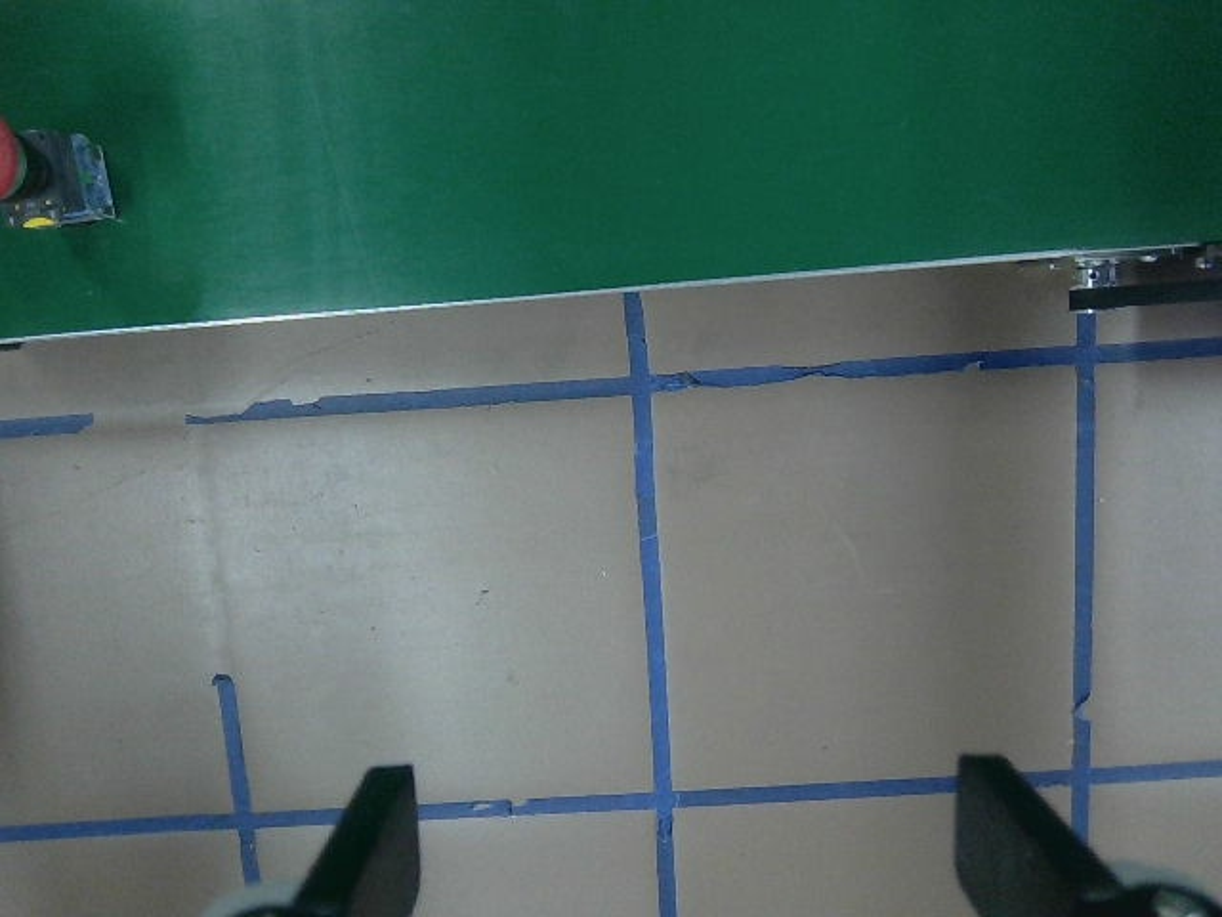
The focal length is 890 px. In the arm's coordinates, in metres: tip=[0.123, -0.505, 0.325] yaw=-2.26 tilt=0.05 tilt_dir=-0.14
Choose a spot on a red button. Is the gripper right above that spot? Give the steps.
Red button: at (10, 151)
Going straight down, the gripper lands at: (653, 519)
Offset right in the picture: about -0.254 m
Offset up in the picture: about 0.173 m
Picture right, in the arm's axes = (cos(yaw), sin(yaw)) = (cos(-2.26), sin(-2.26)) = (-0.636, -0.772)
Picture up, in the arm's axes = (-sin(yaw), cos(yaw)) = (0.772, -0.636)
Move = offset right * picture right + offset up * picture up = -0.254 * (-0.636, -0.772) + 0.173 * (0.772, -0.636) = (0.295, 0.086) m
Goal = tip + move = (0.123, -0.505) + (0.295, 0.086) = (0.418, -0.419) m
Length of the move = sqrt(0.295^2 + 0.086^2) = 0.307 m
Lined up (within 0.02 m)? 0.307 >= 0.02, so no
